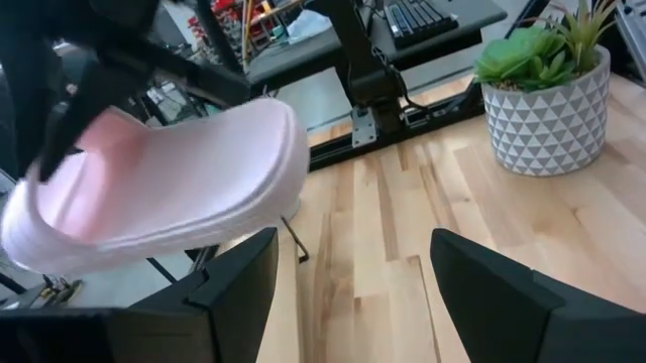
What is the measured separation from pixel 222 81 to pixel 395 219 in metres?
0.36

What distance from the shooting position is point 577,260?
1.099 ft

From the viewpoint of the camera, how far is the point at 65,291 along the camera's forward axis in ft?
8.04

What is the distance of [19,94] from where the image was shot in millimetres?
152

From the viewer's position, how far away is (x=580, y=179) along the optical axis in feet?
1.33

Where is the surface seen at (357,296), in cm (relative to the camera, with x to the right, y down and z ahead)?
(4.1, 14.2, 41.2)

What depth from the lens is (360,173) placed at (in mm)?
623

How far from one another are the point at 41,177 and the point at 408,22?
96.1 cm

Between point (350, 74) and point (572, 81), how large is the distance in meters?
0.31

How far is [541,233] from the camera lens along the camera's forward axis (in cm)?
37.5

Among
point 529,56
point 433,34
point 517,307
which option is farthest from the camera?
point 433,34

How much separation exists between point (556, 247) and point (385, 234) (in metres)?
0.21

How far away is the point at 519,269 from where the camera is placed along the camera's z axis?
0.245ft

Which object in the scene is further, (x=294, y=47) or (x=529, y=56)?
(x=294, y=47)

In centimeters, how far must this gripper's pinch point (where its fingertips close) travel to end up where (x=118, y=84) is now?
15.3

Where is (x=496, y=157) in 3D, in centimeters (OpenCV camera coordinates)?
(26.2, -4.2, 50.0)

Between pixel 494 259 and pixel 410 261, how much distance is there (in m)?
0.36

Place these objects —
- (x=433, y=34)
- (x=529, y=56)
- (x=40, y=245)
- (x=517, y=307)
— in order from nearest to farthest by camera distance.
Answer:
1. (x=517, y=307)
2. (x=40, y=245)
3. (x=529, y=56)
4. (x=433, y=34)

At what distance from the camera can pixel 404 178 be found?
1.827ft

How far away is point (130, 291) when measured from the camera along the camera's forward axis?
2.15 meters

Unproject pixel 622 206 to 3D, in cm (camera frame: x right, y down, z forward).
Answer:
(32.9, 2.4, 35.9)

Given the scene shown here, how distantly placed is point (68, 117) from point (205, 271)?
0.15 meters

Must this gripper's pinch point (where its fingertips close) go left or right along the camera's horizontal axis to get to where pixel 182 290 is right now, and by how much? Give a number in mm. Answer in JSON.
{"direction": "left", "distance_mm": 38}

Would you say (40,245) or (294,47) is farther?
(294,47)

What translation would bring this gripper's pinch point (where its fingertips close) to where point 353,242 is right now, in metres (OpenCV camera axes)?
(0.032, 0.067, 0.379)

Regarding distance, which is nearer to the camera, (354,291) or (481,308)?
(481,308)

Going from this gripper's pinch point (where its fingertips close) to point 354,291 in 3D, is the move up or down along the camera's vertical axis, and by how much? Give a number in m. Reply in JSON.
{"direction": "down", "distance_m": 0.119}
